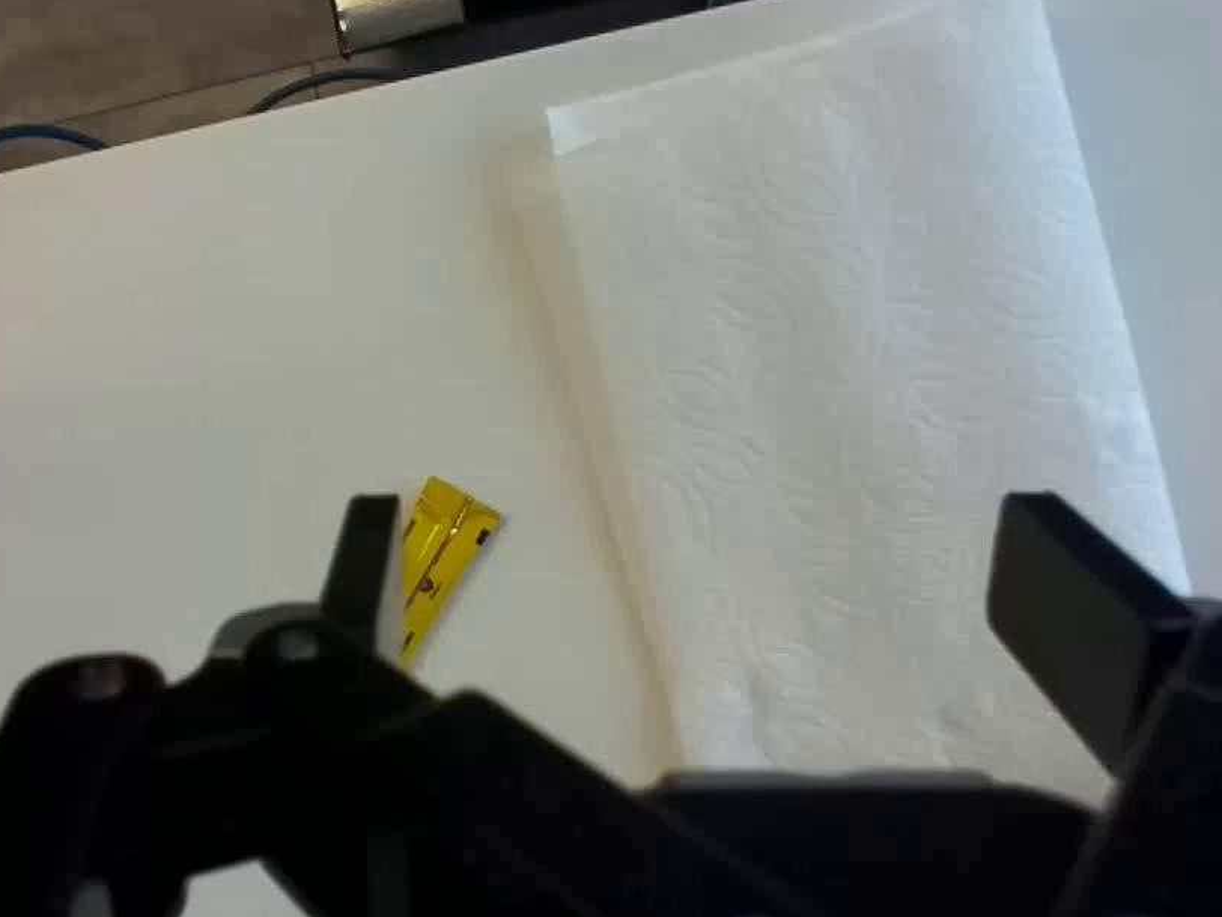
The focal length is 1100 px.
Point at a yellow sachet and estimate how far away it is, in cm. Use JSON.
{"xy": [446, 557], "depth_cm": 39.9}
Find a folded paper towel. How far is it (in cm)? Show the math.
Location: (849, 378)
Edge pixels: (605, 501), (1137, 359)
Span in the image = sqrt((1137 - 605)**2 + (501 - 359)**2) = 551 px
Actual span ~ 17.6 cm
Distance from the camera = focal length * actual span / span in the image = 1100 * 17.6 / 551 = 35.1 cm
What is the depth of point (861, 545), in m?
0.376
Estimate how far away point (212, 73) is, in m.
1.304
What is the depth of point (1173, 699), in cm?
9.8
